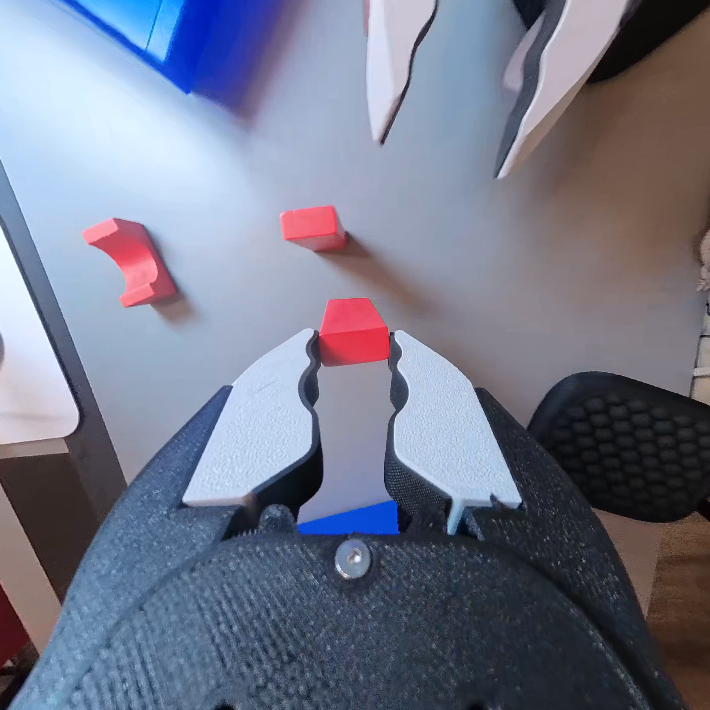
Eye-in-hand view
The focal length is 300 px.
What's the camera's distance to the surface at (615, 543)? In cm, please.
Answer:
~31.8 cm.
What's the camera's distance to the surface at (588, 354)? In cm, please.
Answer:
~26.6 cm.
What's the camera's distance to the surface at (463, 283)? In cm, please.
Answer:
~25.4 cm.
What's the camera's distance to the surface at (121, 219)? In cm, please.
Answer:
~24.7 cm.
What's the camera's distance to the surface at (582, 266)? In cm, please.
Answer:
~24.7 cm.
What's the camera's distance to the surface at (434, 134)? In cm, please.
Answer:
~22.5 cm.
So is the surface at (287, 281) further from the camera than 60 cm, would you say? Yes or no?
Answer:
No.
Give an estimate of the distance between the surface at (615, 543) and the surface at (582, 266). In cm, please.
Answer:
~29.7 cm.
